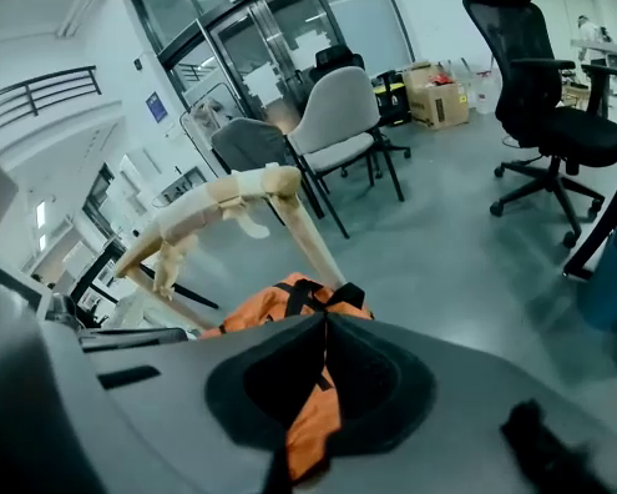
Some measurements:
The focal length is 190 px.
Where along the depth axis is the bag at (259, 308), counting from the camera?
0.35 m

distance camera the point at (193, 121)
2.10 m

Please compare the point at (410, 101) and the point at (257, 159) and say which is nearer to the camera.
the point at (257, 159)

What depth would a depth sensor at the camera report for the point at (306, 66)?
1.90 m

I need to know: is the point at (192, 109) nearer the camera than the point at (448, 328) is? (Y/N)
N

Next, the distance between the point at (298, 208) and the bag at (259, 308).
0.23 m

